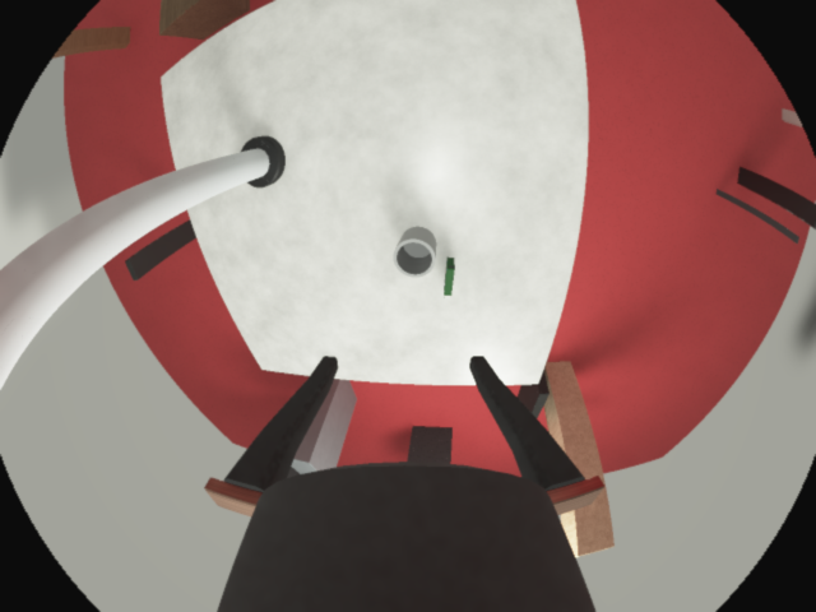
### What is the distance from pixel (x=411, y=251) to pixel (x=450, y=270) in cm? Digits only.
7.6

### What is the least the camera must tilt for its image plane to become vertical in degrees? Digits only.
53

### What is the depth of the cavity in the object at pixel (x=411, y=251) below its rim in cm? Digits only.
5.5

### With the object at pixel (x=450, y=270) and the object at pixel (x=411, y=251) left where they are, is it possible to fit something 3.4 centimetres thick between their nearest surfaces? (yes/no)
No

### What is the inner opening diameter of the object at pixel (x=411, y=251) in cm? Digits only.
5.1

